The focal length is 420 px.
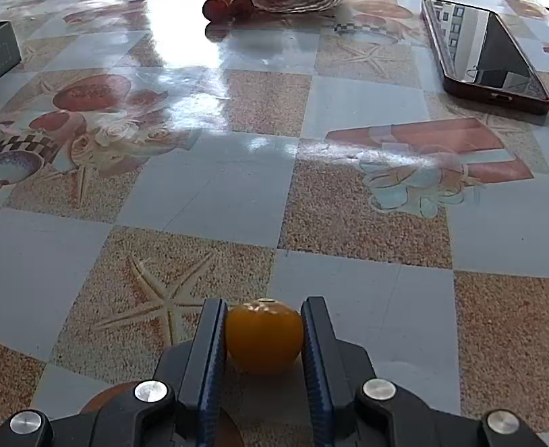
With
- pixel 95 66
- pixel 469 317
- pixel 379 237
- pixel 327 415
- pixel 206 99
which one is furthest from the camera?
pixel 95 66

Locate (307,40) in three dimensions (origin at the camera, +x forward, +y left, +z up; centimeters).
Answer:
(26.7, -2.3, 12.6)

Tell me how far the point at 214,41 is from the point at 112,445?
10.44 inches

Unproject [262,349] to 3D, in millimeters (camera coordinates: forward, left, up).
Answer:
(104, 3, -33)

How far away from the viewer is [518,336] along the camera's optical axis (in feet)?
0.406

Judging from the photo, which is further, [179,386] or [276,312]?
[276,312]

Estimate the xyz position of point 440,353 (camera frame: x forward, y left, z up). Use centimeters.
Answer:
(12.2, -5.4, -4.2)

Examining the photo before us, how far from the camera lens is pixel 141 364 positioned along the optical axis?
0.395 ft

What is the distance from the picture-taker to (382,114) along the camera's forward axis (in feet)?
0.678

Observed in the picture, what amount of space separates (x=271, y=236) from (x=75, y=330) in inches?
3.09

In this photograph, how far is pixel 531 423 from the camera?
102mm

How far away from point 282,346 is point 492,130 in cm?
17.2

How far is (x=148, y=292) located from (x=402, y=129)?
143 millimetres

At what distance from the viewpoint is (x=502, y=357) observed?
0.119 m

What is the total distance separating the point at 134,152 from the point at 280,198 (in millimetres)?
75

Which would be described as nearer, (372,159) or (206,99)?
(372,159)

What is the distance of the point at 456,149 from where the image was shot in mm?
188

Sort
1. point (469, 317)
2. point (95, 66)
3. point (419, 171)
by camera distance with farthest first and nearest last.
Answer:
point (95, 66)
point (419, 171)
point (469, 317)

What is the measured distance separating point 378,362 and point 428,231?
59 millimetres

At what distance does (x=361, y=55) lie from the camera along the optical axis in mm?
252

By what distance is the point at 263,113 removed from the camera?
0.206m

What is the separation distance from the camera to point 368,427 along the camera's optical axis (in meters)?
0.071

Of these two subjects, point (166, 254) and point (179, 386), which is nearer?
point (179, 386)
